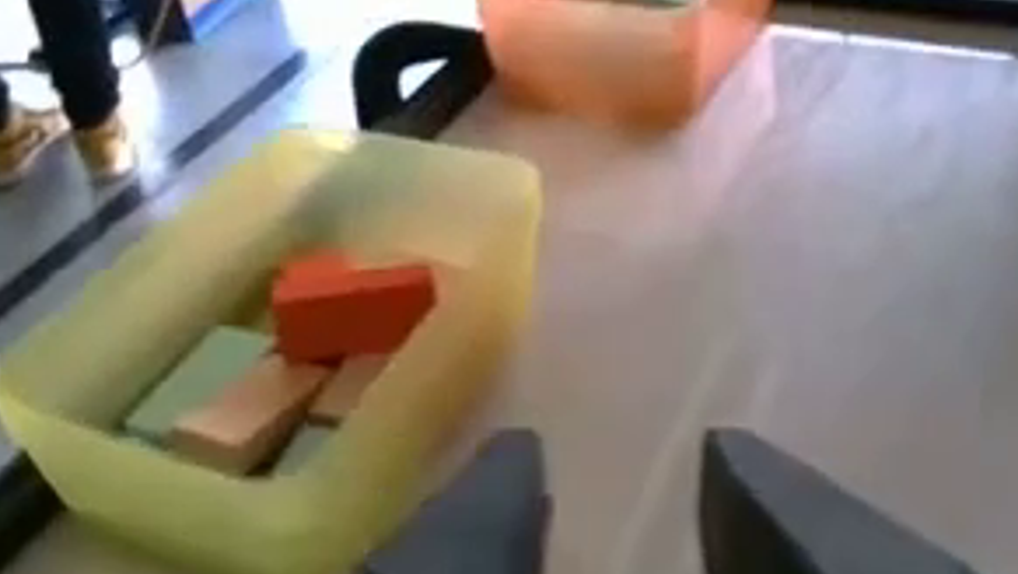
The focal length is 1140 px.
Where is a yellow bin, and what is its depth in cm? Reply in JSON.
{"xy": [386, 197], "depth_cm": 48.0}
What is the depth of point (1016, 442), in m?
0.391
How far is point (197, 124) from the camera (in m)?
2.497
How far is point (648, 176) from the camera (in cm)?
55.1
